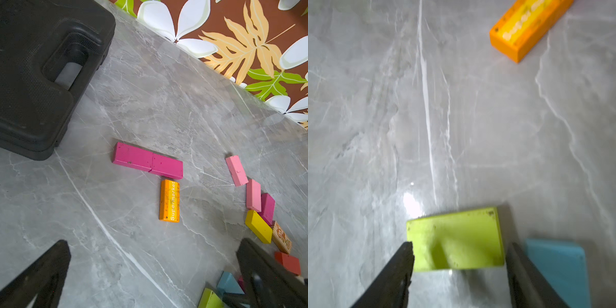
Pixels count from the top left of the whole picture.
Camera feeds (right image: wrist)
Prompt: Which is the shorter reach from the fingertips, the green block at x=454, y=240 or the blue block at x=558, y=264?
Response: green block

